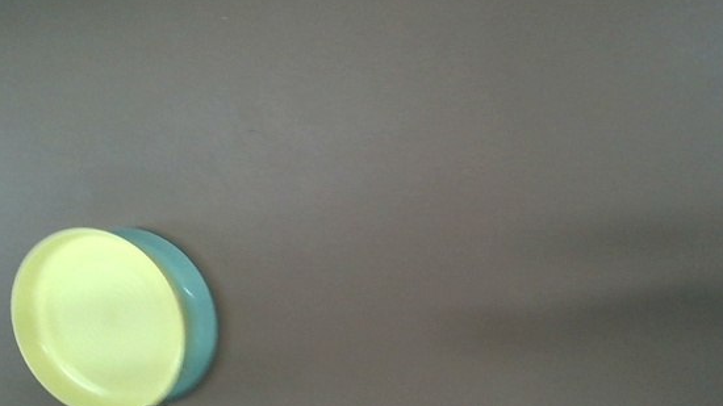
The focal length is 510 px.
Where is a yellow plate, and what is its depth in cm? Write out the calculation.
Position in the image: (97, 314)
Endpoints: (28, 253), (168, 393)
Apparent size = √((168 − 28)² + (393 − 253)²) = 198 px
True size ≈ 19.0 cm
Depth = focal length × true size / apparent size = 510 × 19.0 / 198 = 48.9 cm
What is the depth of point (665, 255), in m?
0.400
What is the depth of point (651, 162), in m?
0.394
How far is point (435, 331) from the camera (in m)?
0.447
